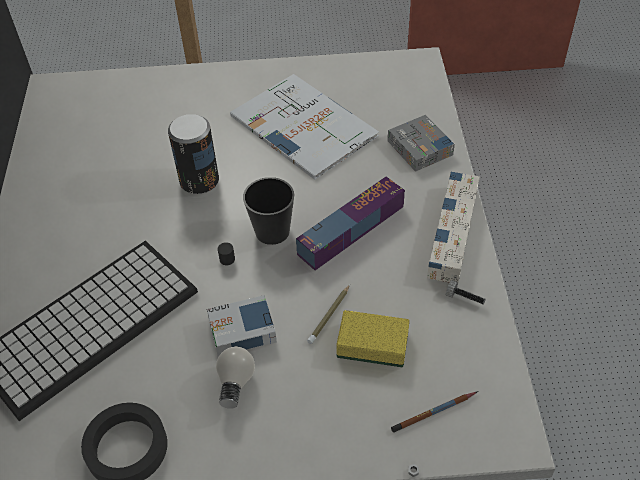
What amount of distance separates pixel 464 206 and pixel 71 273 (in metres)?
0.61

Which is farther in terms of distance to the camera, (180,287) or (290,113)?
(290,113)

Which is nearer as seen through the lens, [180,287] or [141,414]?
[141,414]

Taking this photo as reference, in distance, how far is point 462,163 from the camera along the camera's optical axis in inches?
53.34

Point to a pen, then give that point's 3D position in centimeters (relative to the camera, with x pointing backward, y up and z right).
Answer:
[431,412], at (-105.1, -22.6, 14.6)

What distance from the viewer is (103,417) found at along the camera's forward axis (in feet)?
3.41

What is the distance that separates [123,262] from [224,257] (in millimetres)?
153

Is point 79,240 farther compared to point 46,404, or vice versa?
point 79,240

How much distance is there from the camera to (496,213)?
6.918 feet

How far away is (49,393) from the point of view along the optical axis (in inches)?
42.43

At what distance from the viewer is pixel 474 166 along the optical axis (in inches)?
87.47

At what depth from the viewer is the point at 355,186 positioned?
1.33 metres

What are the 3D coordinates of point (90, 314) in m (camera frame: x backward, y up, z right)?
(-1.158, -0.107, -0.331)

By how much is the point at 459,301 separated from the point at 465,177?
8.68 inches

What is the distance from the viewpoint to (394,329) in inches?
43.52

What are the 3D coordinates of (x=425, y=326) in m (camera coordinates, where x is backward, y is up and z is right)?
(-1.146, -0.123, 0.151)

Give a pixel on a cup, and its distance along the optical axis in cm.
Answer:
(270, 201), 125.8 cm

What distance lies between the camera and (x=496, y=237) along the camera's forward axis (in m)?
2.06

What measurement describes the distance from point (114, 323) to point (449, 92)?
0.74 m
